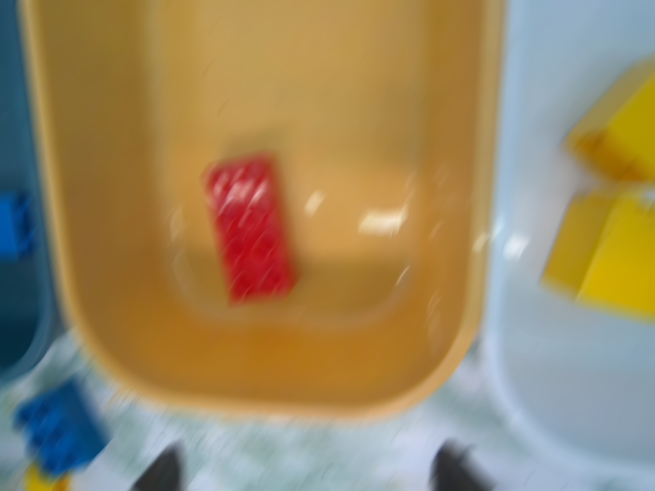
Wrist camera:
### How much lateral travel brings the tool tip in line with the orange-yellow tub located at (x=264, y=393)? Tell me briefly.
Probably 1.5 cm left.

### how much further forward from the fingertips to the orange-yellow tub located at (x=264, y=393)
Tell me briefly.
About 5.2 cm.

